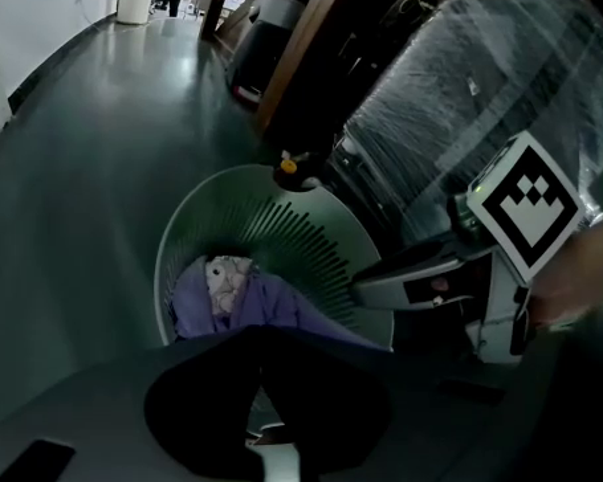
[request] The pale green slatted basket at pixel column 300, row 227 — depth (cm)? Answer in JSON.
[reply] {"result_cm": 41.9}
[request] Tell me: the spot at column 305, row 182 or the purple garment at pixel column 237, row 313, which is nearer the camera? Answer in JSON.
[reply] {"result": "purple garment at pixel column 237, row 313"}
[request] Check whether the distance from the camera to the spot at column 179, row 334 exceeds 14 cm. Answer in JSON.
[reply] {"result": true}
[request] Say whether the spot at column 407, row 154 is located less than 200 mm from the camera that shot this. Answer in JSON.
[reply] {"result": false}
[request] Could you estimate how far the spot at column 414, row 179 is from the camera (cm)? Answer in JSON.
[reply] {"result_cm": 46.8}
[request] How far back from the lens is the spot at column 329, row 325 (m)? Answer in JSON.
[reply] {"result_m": 0.322}
